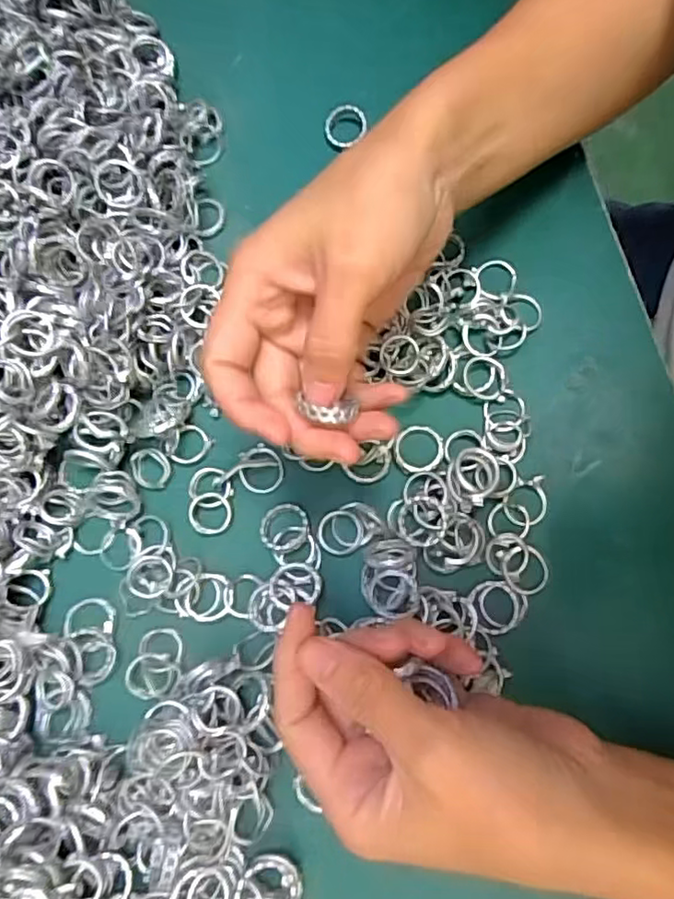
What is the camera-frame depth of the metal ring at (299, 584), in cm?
28.6
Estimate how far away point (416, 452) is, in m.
0.299
